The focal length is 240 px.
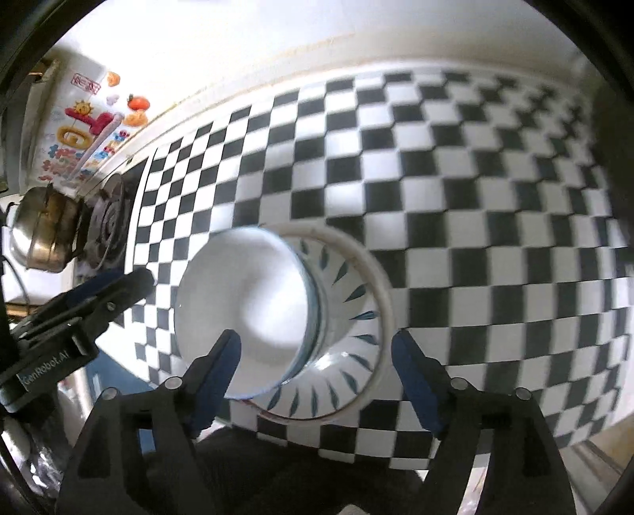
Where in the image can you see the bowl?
(246,309)

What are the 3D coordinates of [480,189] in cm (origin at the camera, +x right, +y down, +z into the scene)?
(16.1, -8.0, 20.0)

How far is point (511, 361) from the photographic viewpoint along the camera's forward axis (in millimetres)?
173

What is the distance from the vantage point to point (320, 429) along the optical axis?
0.233m

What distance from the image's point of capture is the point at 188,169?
0.348 metres

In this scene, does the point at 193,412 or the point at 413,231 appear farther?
the point at 413,231

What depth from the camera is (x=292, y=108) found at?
0.931ft

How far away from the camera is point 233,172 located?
0.306m

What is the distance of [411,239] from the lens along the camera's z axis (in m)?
0.222

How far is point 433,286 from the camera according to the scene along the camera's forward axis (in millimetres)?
211

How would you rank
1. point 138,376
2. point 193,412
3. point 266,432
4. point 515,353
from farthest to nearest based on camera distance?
point 138,376 → point 266,432 → point 515,353 → point 193,412

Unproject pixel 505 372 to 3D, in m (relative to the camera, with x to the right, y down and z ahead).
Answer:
(0.183, 0.103, 0.174)

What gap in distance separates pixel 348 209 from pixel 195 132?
1.121 feet

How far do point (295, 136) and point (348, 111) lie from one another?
2.88 inches

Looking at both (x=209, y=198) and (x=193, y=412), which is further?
(x=209, y=198)

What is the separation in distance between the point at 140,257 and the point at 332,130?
1.291ft

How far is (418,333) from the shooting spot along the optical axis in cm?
21.2

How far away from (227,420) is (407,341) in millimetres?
301
